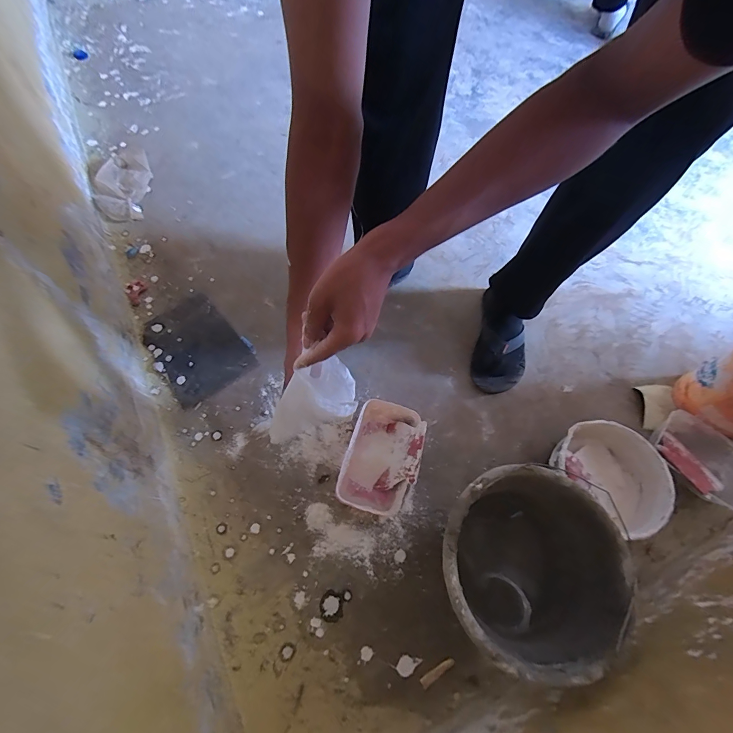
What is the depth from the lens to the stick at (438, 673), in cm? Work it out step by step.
Edges: (422, 687), (453, 659)
Physical size across the view ≈ 6.4 cm
Size in pixels = sqrt((453 - 422)^2 + (687 - 659)^2) = 42 px
Focal length ≈ 360 px
Depth = focal length * physical size / size in pixels = 360 * 6.4 / 42 = 54.9 cm
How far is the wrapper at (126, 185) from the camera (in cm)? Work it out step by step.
Edges: (126, 148), (126, 222)
Physical size across the view ≈ 18.7 cm
Size in pixels = 222 - 148 = 74 px
Depth = focal length * physical size / size in pixels = 360 * 18.7 / 74 = 91.0 cm
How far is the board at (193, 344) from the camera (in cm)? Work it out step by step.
Edges: (170, 308), (224, 388)
Physical size across the view ≈ 20.2 cm
Size in pixels = sqrt((224 - 170)^2 + (388 - 308)^2) = 97 px
Depth = focal length * physical size / size in pixels = 360 * 20.2 / 97 = 75.0 cm
